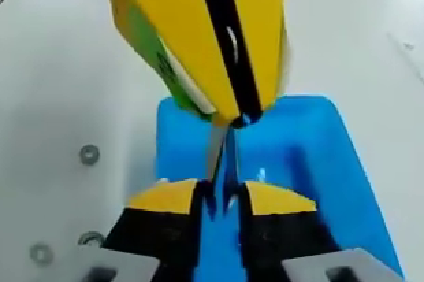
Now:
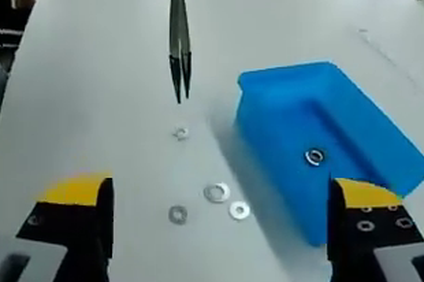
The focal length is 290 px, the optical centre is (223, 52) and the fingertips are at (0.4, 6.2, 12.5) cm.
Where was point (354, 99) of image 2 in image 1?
[342, 151]
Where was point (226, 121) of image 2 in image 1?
[150, 149]
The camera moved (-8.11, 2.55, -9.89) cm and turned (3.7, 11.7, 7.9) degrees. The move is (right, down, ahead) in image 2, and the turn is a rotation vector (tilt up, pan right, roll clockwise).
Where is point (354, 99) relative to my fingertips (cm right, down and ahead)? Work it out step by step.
Same point in image 1: (342, 151)
Lens distortion: large, but it mostly cancels out here
Without the rotation = (342, 151) rotated by (-3.7, -11.7, -7.9) degrees = (292, 152)
Parallax in x = 292 - 354 = -62 px
Pixels from centre = 292 - 223 = 69 px
Depth = (focal length * move right - pixels from centre * move ahead) / parallax = (290 * (-8.11) - 69 * (-9.89)) / (-62) = (-2351.9 - (-682.41)) / (-62) = -1669.49 / (-62) = 26.9 cm
Right of the camera: about 13.3 cm
Down from the camera: about 4.7 cm
From the fingertips = (right, down, depth) - fingertips = (13.3, 4.7, 26.9) - (0.4, 6.2, 12.5) = (12.9, -1.5, 14.4) cm
Would the fingertips close on that exact spot? no
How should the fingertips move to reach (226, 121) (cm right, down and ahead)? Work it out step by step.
Same point in image 1: (150, 149)
Lens distortion: small
Without the rotation = (150, 149) rotated by (-3.7, -11.7, -7.9) degrees = (97, 193)
Parallax in x = 97 - 226 = -129 px
Pixels from centre = 97 - 223 = -126 px
Depth = (focal length * move right - pixels from centre * move ahead) / parallax = (290 * (-8.11) - (-126) * (-9.89)) / (-129) = (-2351.9 - 1246.14) / (-129) = -3598.04 / (-129) = 27.9 cm
Right of the camera: about 0.3 cm
Down from the camera: about 6.8 cm
From the fingertips = (right, down, depth) - fingertips = (0.3, 6.8, 27.9) - (0.4, 6.2, 12.5) = (-0.1, 0.6, 15.4) cm
Would the fingertips close on that exact spot? no
